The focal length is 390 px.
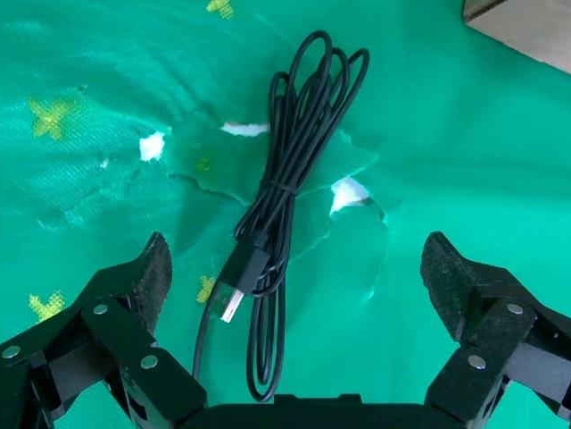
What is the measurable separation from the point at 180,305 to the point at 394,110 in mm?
138

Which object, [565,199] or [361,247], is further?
[565,199]

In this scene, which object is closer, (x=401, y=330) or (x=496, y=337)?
(x=496, y=337)

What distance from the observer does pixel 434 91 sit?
0.21 m

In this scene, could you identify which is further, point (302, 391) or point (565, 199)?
point (565, 199)

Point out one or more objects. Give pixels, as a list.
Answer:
- thin bundled cable (281, 178)

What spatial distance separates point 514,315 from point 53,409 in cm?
11.5

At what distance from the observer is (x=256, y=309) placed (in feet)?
0.54

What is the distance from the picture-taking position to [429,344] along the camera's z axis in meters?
0.20

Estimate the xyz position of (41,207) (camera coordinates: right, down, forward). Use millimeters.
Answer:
(-93, -3, 143)

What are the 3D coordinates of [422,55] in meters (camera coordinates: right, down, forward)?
(0.070, -0.082, 0.203)

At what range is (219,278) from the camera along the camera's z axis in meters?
0.15

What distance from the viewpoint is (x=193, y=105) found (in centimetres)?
16.3

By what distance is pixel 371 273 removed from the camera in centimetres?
19.2

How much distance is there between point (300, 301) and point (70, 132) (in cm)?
11.9

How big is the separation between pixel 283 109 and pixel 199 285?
84mm

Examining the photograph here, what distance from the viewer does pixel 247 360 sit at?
0.539 ft

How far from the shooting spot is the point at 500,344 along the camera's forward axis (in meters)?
0.09
